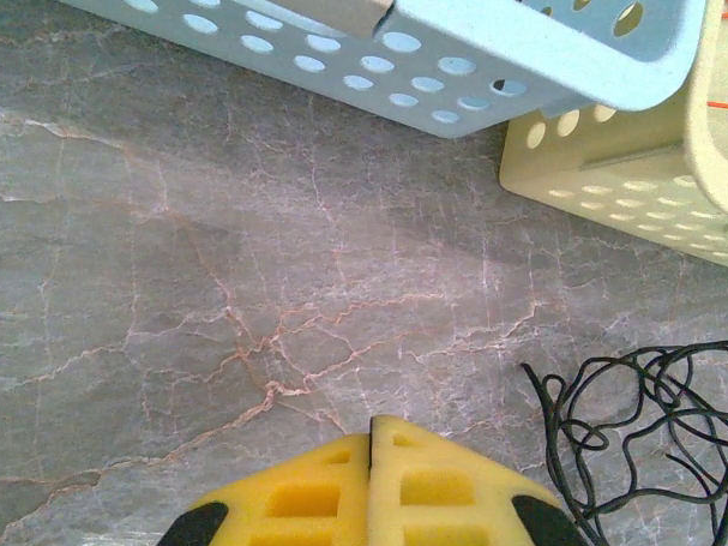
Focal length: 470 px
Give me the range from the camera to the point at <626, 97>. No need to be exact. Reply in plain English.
The point at <626, 97> has a depth from the camera of 90 millimetres.

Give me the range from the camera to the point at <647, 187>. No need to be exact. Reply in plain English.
The point at <647, 187> has a depth from the camera of 135 millimetres.

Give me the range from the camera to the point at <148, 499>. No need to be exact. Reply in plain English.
The point at <148, 499> has a depth from the camera of 141 millimetres.

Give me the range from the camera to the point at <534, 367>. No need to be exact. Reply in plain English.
The point at <534, 367> has a depth from the camera of 188 millimetres.

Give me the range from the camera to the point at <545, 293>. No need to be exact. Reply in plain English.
The point at <545, 293> has a depth from the camera of 188 millimetres.

